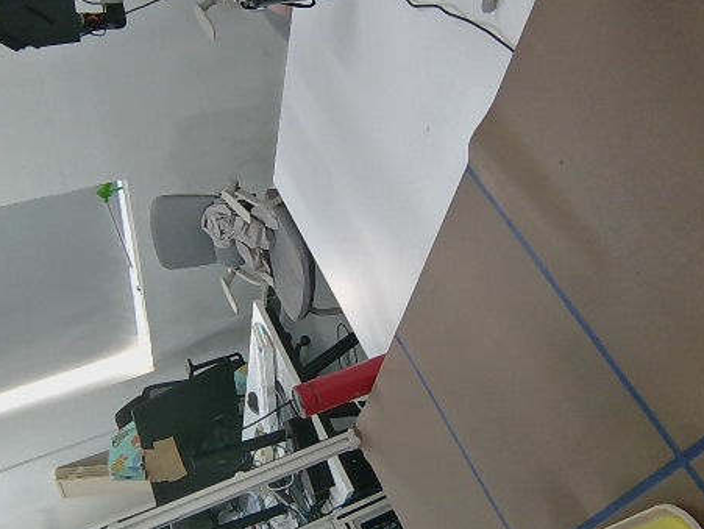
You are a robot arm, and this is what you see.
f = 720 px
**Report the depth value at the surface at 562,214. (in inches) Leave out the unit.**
29.1

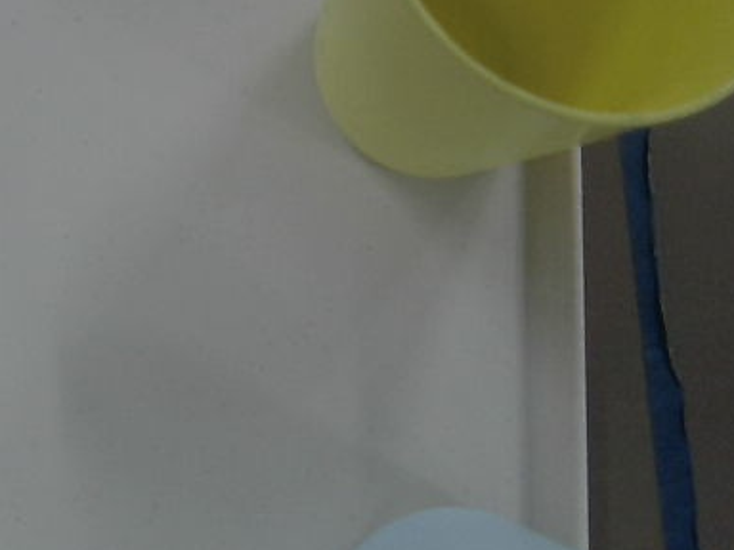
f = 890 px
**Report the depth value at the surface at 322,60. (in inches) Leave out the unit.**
8.1

